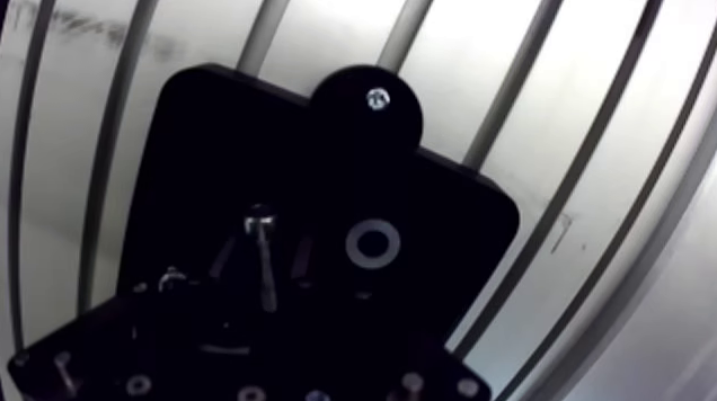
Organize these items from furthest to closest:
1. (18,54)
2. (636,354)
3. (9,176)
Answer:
(636,354), (9,176), (18,54)

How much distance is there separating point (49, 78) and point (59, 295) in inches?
4.61

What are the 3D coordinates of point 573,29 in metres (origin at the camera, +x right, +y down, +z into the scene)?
(0.092, -0.074, 0.159)

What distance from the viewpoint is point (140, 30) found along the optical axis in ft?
0.50

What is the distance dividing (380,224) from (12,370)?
0.474 ft

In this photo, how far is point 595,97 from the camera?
17.0cm

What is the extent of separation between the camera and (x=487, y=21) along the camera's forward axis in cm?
15.6

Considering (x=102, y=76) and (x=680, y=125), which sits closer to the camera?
(x=102, y=76)

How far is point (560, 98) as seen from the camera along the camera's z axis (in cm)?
17.0

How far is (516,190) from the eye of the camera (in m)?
0.18

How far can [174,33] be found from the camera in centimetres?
15.0

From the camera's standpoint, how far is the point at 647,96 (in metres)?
0.17

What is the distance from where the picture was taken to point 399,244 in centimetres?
18.2

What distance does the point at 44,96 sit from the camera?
152 mm

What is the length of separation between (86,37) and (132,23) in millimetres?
22

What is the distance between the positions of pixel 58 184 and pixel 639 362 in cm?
35.2

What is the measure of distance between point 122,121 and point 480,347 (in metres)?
0.21

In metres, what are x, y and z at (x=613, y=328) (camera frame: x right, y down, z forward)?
(0.148, 0.073, 0.210)

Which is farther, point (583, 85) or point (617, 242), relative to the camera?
point (617, 242)

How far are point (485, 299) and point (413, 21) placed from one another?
5.34 inches

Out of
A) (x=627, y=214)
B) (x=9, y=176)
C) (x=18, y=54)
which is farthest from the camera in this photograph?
(x=627, y=214)

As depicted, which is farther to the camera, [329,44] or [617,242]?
[617,242]

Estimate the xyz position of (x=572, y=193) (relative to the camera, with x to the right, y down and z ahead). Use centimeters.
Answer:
(10.2, -0.4, 18.9)
